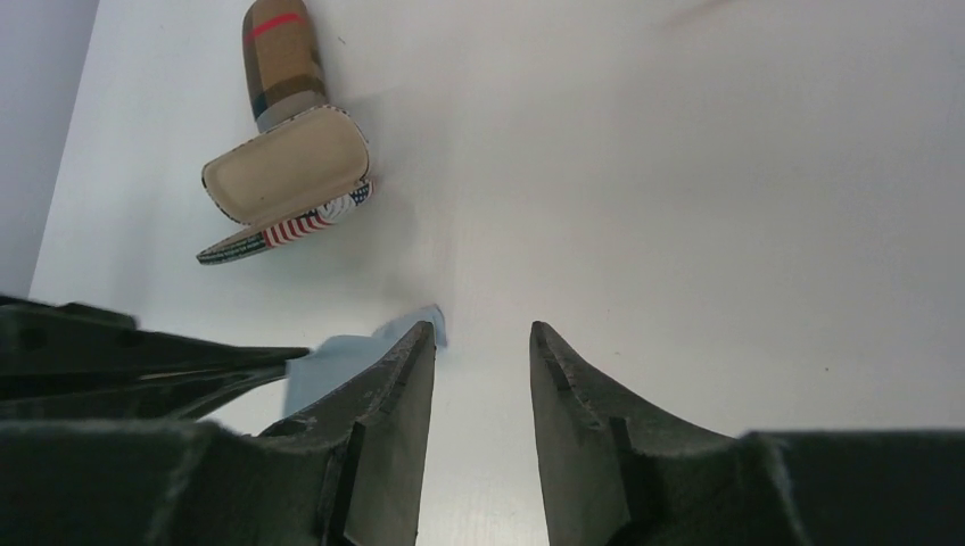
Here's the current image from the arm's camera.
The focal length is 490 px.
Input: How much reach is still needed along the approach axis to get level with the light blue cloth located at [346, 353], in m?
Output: 0.042 m
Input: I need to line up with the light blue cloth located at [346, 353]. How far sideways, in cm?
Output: left by 6.8 cm
